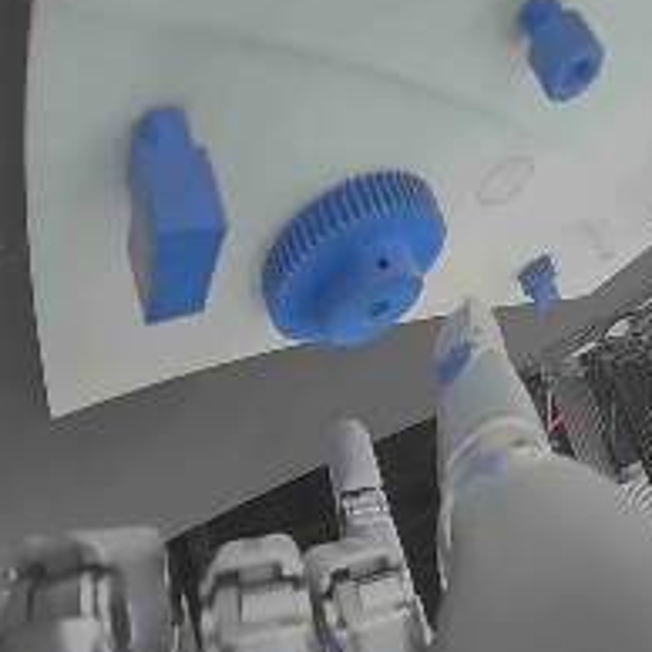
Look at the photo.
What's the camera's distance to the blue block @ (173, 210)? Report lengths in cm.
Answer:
8 centimeters
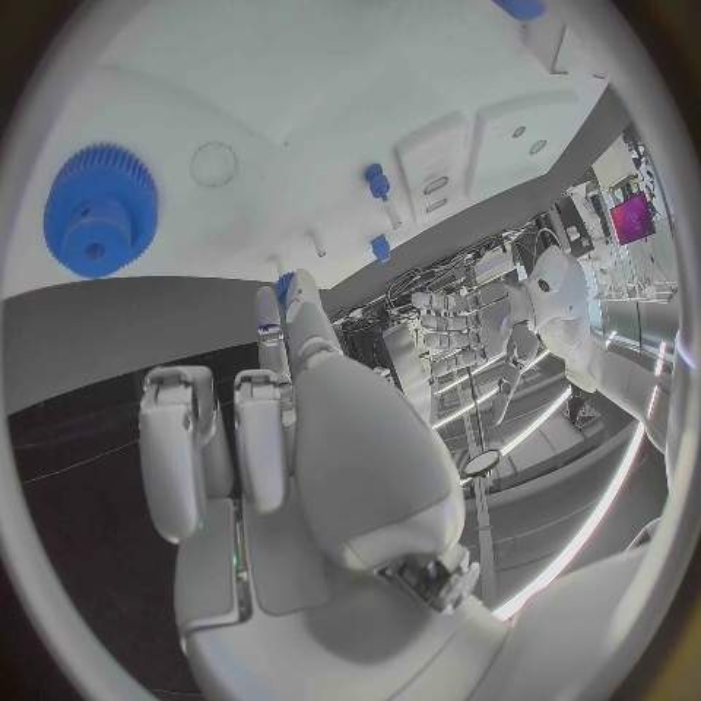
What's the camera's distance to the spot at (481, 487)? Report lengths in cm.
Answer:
214 centimeters
